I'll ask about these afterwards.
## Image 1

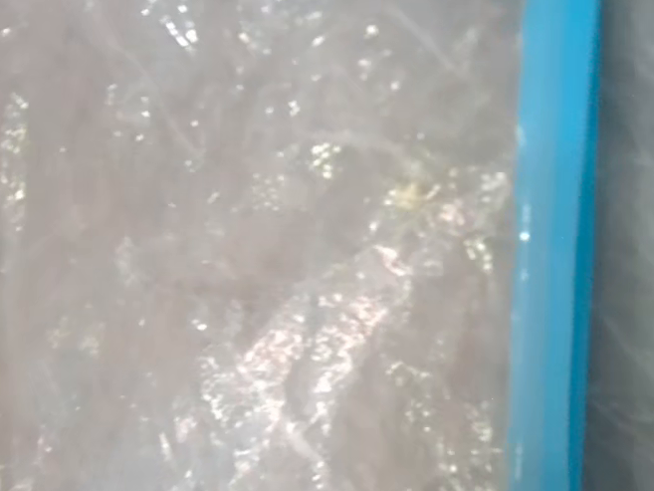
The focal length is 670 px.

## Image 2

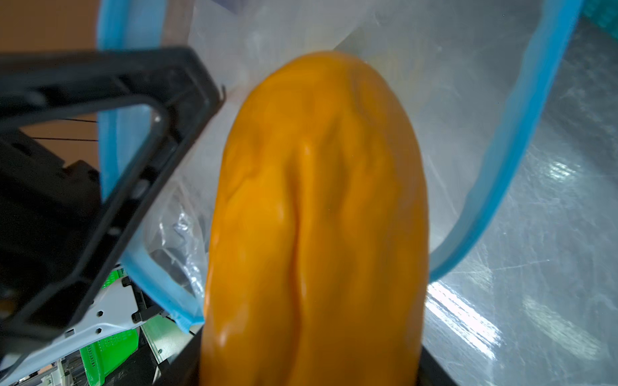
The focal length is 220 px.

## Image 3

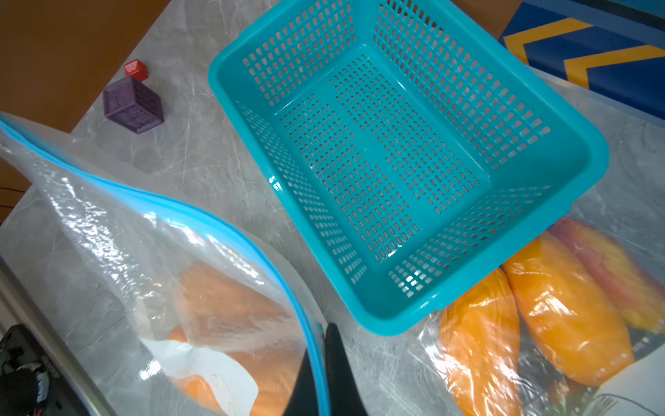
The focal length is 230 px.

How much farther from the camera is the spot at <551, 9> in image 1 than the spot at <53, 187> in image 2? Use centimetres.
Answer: 3.3
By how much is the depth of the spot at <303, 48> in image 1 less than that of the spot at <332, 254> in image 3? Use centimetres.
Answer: 9.5
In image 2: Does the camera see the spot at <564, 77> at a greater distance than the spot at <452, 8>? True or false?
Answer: False.
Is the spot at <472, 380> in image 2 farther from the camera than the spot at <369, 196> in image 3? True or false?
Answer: False.
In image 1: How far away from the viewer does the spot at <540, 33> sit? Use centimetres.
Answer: 10.3
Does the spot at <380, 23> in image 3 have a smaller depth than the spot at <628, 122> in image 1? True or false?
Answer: False.
